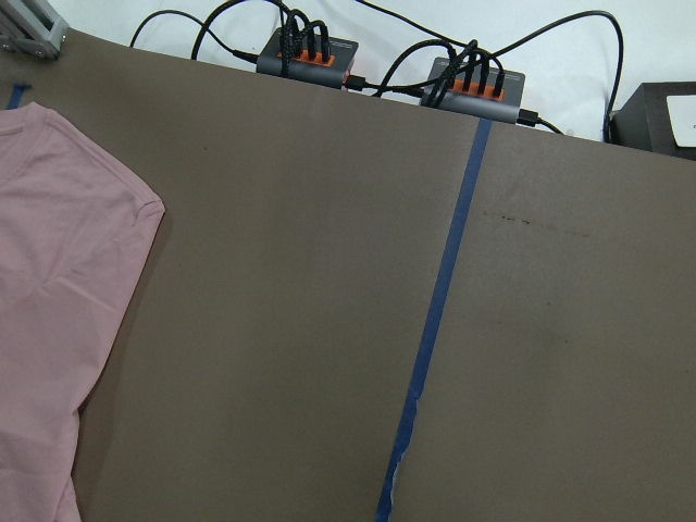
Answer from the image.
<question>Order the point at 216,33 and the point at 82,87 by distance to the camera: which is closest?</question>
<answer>the point at 82,87</answer>
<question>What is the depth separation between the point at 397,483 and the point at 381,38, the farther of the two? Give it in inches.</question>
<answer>8.3 inches</answer>
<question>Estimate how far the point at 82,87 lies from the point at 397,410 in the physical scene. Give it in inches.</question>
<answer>15.0 inches</answer>
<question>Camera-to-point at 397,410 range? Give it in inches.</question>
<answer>13.8 inches</answer>
